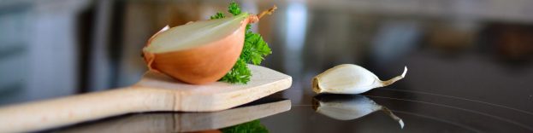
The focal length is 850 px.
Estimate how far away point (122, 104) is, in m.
0.438
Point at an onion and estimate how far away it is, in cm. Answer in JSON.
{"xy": [199, 49], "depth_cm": 45.2}
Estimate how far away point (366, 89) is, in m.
0.510
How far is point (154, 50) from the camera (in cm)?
46.5
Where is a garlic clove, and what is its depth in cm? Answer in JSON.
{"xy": [349, 80], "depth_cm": 50.8}
